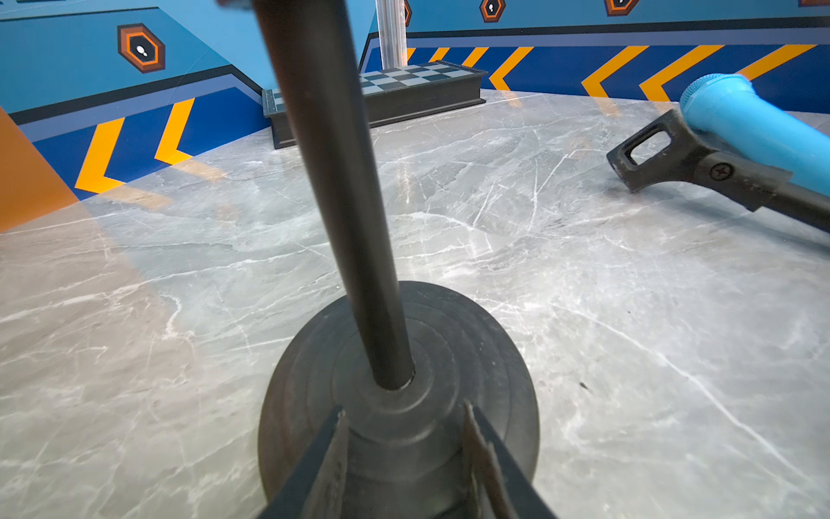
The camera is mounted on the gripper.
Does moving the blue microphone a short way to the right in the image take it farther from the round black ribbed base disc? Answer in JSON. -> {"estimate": "yes"}
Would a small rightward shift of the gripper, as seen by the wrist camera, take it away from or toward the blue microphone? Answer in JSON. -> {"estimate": "toward"}
